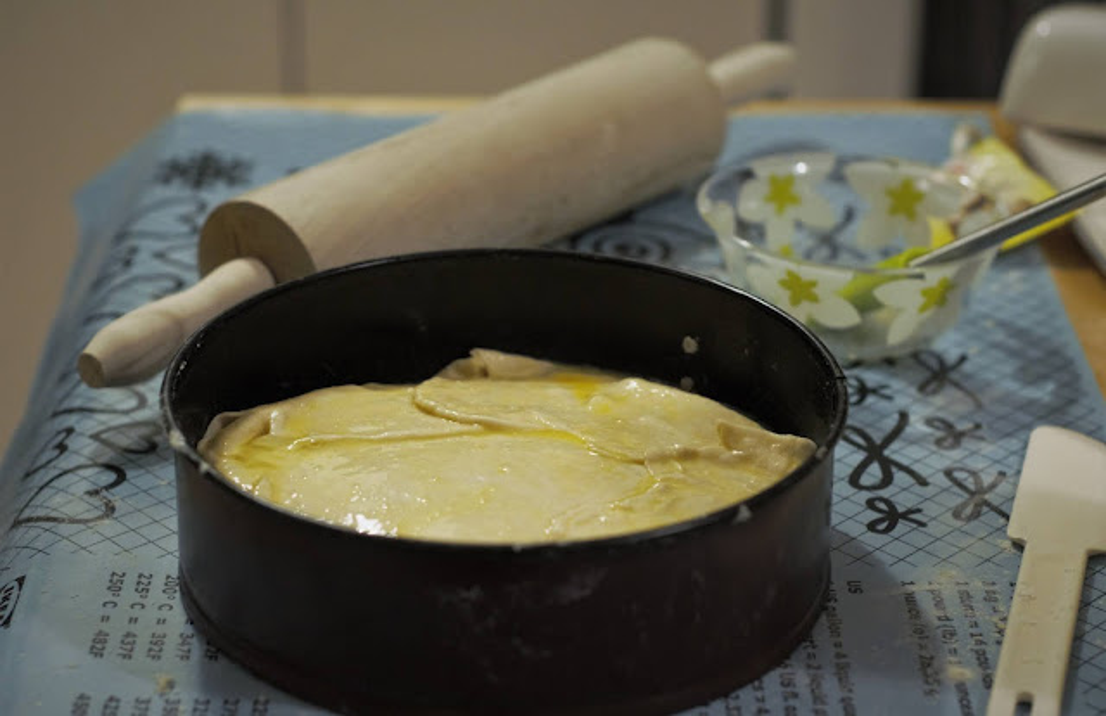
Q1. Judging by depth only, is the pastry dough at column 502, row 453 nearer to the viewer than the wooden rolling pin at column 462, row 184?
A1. yes

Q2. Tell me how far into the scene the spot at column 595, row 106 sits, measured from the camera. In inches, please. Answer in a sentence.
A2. The spot at column 595, row 106 appears at a camera distance of 37.3 in.

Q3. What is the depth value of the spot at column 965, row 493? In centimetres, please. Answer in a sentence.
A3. The spot at column 965, row 493 appears at a camera distance of 74.1 cm.

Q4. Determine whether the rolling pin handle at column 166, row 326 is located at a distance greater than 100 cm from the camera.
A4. no

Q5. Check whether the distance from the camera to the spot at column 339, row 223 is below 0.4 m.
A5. no

